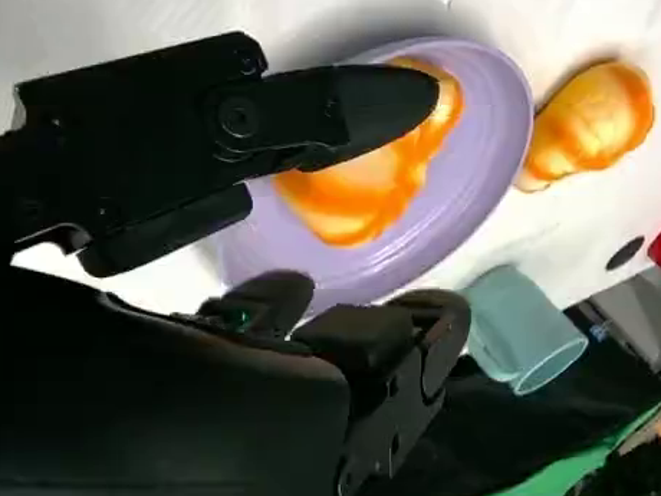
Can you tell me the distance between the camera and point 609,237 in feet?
1.93

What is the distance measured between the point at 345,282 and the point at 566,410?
794 millimetres

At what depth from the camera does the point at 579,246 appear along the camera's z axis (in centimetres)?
56.4

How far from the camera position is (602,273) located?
0.67 m

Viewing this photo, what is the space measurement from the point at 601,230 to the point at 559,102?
0.880 ft

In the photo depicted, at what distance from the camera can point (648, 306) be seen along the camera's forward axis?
1.98m

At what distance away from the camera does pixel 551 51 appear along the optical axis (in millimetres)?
321

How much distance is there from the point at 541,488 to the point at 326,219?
981mm

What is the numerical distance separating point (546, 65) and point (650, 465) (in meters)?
4.34

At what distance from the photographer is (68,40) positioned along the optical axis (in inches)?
7.70

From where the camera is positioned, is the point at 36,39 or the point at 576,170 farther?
the point at 576,170

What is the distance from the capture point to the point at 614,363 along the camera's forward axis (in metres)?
1.08

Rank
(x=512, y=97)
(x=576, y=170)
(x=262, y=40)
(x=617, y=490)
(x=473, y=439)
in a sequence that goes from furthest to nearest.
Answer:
(x=617, y=490) > (x=473, y=439) > (x=576, y=170) > (x=512, y=97) > (x=262, y=40)

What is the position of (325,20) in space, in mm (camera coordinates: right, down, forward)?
(-2, -96, 237)

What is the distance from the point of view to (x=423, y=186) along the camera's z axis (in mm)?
352

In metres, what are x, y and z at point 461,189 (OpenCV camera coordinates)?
(0.086, -0.038, 0.363)

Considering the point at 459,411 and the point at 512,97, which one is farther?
the point at 459,411

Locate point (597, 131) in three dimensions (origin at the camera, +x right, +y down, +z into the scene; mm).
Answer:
(165, -72, 339)

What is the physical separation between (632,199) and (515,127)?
0.966 ft

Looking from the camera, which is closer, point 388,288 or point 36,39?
point 36,39

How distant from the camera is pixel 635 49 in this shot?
0.36 meters

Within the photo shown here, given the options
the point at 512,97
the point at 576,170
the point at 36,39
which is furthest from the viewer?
the point at 576,170

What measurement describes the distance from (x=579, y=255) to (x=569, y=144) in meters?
0.27
